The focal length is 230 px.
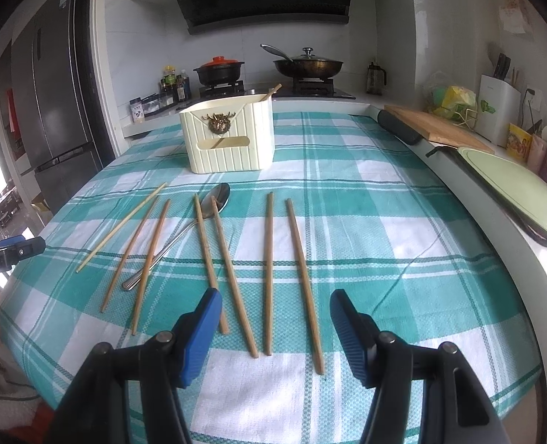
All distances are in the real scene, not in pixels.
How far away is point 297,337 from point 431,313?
13.1 centimetres

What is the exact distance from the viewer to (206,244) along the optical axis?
252 millimetres

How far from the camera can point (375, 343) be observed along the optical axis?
6.8 centimetres

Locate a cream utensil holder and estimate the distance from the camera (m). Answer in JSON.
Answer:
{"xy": [229, 139], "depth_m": 0.375}

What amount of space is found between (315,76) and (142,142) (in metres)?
0.758

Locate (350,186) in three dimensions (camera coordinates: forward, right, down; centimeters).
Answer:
(34.5, 12.2, -5.8)

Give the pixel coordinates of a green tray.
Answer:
(519, 194)

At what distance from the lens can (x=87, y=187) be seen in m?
0.461

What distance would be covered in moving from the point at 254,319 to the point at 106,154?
41.44 inches

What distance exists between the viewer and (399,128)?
47.9cm

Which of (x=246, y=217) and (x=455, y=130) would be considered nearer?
(x=246, y=217)

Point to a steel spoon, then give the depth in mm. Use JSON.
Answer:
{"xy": [190, 227], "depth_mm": 288}

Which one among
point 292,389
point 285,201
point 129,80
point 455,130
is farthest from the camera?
point 129,80

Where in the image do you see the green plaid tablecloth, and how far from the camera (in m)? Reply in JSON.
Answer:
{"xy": [371, 205], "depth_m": 0.301}

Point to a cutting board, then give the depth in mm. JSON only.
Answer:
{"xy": [437, 128], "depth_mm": 397}

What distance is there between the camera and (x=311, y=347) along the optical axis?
15.8 centimetres

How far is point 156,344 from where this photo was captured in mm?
66

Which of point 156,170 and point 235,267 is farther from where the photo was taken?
point 156,170

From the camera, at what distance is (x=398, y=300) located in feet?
0.596

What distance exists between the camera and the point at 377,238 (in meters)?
0.249

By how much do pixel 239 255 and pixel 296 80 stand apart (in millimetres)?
951

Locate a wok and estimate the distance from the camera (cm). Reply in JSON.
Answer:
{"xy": [308, 67], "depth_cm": 78.4}

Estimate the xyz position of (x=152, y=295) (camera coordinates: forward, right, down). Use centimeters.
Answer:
(20.4, -12.7, 7.6)
